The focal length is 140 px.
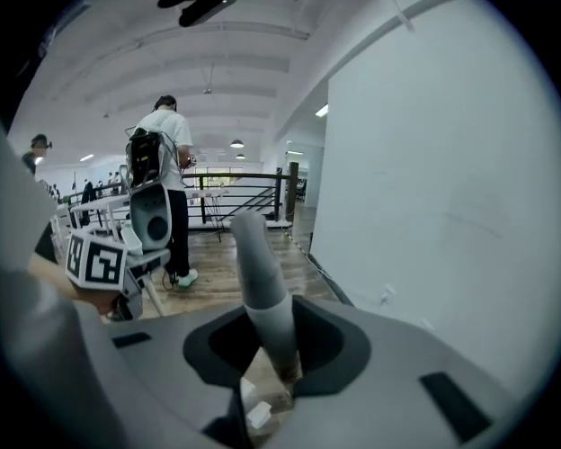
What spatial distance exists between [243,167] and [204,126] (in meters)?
2.820

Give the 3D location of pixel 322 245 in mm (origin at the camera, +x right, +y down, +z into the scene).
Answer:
(424, 209, 1328)

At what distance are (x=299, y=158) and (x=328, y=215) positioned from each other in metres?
4.108

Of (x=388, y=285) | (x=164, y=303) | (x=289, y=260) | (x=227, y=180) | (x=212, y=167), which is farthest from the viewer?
(x=212, y=167)

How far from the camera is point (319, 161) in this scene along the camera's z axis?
15.116ft

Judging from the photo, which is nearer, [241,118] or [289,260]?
[289,260]

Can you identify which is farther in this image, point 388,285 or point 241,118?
point 241,118

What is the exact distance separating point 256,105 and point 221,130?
6.632 feet

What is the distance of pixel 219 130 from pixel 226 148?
1.160 metres

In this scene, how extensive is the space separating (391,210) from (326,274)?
86.3cm

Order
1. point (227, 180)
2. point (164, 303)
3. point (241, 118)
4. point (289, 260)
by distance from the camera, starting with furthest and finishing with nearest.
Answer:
point (241, 118), point (227, 180), point (289, 260), point (164, 303)

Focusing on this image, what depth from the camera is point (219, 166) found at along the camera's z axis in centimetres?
648.3

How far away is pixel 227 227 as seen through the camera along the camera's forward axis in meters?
2.377

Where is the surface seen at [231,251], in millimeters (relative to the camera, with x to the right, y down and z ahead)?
(-646, 354, 1707)

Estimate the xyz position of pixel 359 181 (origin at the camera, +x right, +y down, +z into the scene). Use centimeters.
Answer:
(54.1, -30.1, 83.7)

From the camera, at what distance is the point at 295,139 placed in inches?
163.58

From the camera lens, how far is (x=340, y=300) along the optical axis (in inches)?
39.43

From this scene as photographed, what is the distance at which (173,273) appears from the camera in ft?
3.355

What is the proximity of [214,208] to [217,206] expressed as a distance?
80 millimetres

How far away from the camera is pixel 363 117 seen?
709 mm

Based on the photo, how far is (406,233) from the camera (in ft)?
1.710

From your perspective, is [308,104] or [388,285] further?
[308,104]

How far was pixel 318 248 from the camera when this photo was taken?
1401mm
